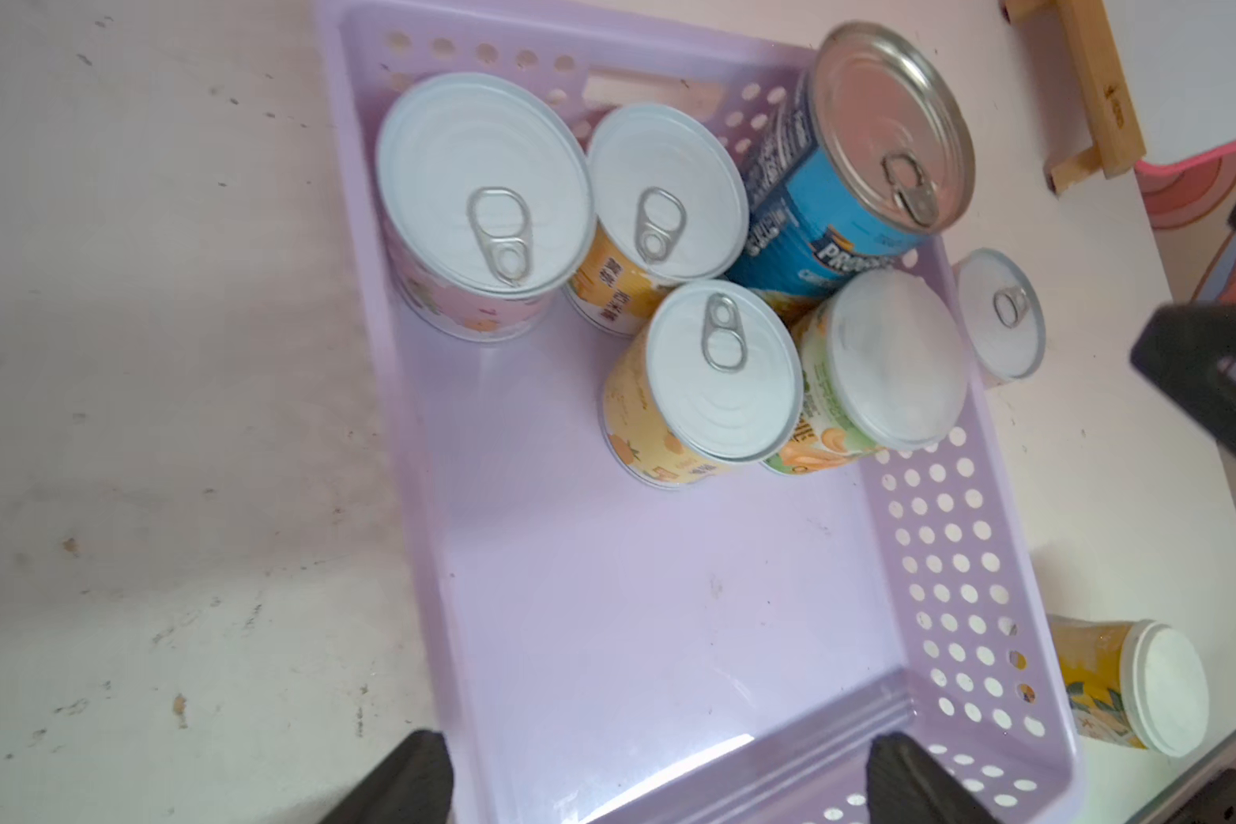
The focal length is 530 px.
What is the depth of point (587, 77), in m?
0.21
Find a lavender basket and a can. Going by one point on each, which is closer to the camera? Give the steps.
Lavender basket: pixel (678, 650), depth ~ 25.5 cm
Can: pixel (862, 165), depth ~ 20.5 cm
Compare the depths: 20.5 < 25.5
Answer: can
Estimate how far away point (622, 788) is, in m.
0.23
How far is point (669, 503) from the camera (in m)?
0.27
